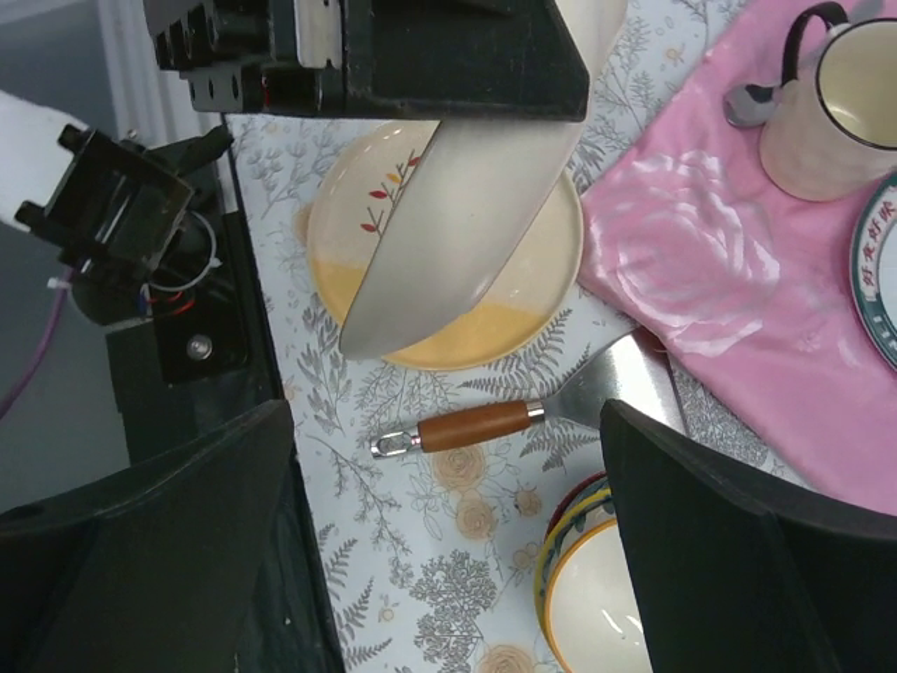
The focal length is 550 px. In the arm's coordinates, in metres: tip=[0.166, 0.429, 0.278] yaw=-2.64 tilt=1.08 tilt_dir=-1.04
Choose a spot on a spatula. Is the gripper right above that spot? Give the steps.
Spatula: pixel (631, 372)
Spot straight below the gripper: (472, 442)
Offset right in the image ≈ 0.115 m
Offset up in the image ≈ 0.049 m
Image right, in the arm's axes = (cos(yaw), sin(yaw)) = (cos(-2.64), sin(-2.64)) = (-0.877, -0.481)
Image up, in the arm's axes = (-sin(yaw), cos(yaw)) = (0.481, -0.877)
Move = offset right × image right + offset up × image up = 0.115 × (-0.877, -0.481) + 0.049 × (0.481, -0.877) = (-0.077, -0.098) m
New position = tip + move = (0.166, 0.429) + (-0.077, -0.098) = (0.089, 0.331) m
Length of the move = √((-0.077)² + (-0.098)²) = 0.125 m
Lined up (within 0.02 m)? 0.125 ≥ 0.02, so no
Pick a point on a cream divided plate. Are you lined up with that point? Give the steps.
Cream divided plate: pixel (362, 185)
Spot straight below the gripper: (472, 442)
Offset right in the image ≈ -0.084 m
Offset up in the image ≈ 0.198 m
Image right, in the arm's axes = (cos(yaw), sin(yaw)) = (cos(-2.64), sin(-2.64)) = (-0.877, -0.481)
Image up, in the arm's axes = (-sin(yaw), cos(yaw)) = (0.481, -0.877)
Move = offset right × image right + offset up × image up = -0.084 × (-0.877, -0.481) + 0.198 × (0.481, -0.877) = (0.169, -0.133) m
New position = tip + move = (0.166, 0.429) + (0.169, -0.133) = (0.335, 0.296) m
Length of the move = √(0.169² + (-0.133)²) = 0.215 m
Lined up (within 0.02 m)? 0.215 ≥ 0.02, so no
